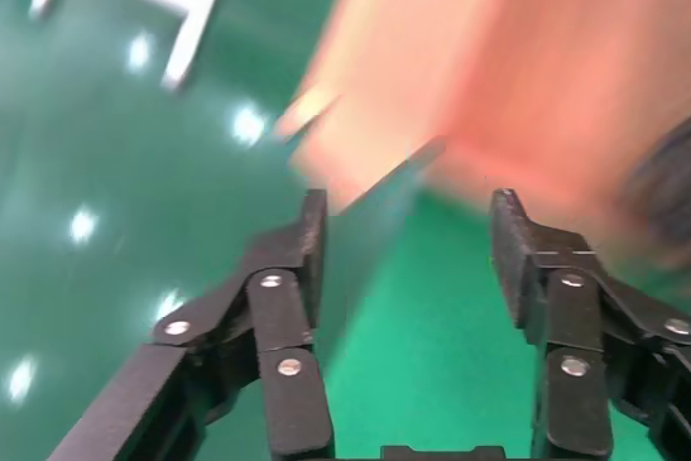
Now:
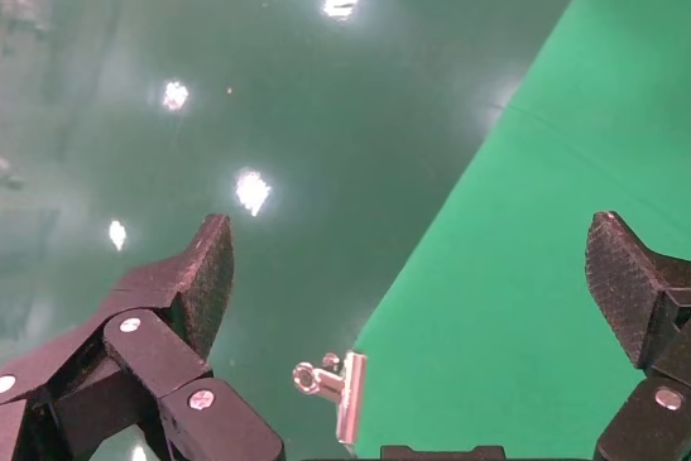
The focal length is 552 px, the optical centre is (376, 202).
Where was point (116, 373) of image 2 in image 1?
on the gripper
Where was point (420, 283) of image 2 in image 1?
out of view
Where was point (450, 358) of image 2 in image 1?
out of view
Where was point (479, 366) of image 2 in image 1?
out of view
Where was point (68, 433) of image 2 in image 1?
on the gripper
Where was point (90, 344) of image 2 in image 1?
on the gripper
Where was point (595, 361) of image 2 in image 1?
out of view
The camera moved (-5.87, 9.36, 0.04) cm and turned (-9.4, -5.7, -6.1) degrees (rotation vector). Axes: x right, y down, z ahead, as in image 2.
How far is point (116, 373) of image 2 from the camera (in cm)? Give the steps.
Same point in image 1: it moves with the camera, so can't triangulate
Depth by eye: about 9.8 cm
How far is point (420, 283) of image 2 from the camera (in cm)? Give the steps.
Same point in image 1: out of view, so can't triangulate
Depth by eye: about 40.3 cm
